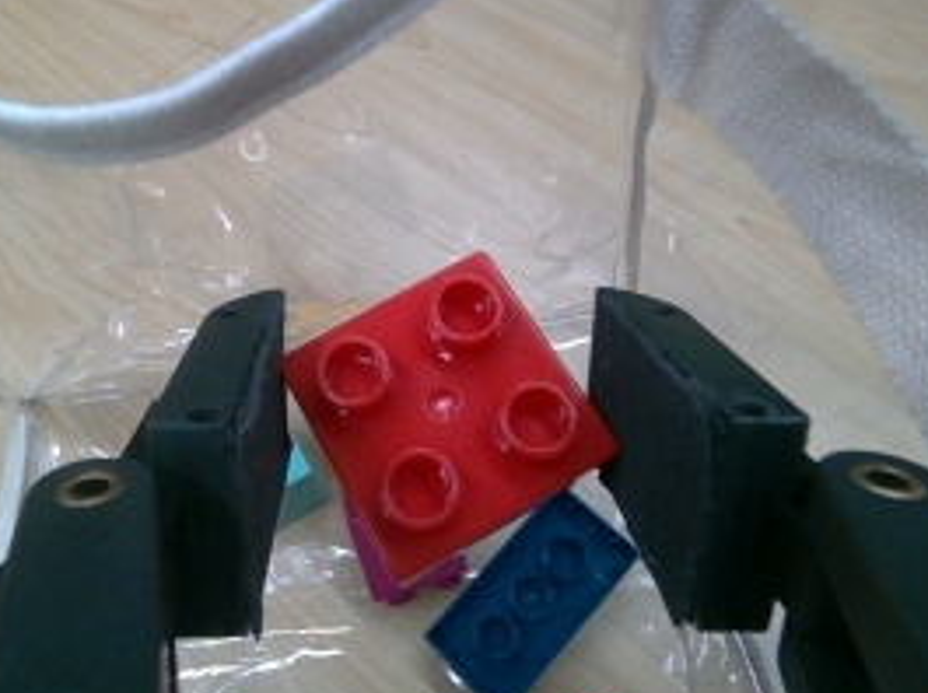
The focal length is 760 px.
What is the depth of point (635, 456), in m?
0.09
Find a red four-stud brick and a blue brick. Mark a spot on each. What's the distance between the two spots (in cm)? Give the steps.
Red four-stud brick: at (439, 407), depth ≈ 9.4 cm
Blue brick: at (534, 586), depth ≈ 22.8 cm
Difference across the image ≈ 8.4 cm
Depth difference = 22.8 - 9.4 = 13.4 cm
Total distance = √(difference across the image² + depth difference²) = √(8.4² + 13.4²) = 15.8 cm
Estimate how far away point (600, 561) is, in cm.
22.9
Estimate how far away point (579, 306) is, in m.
0.30
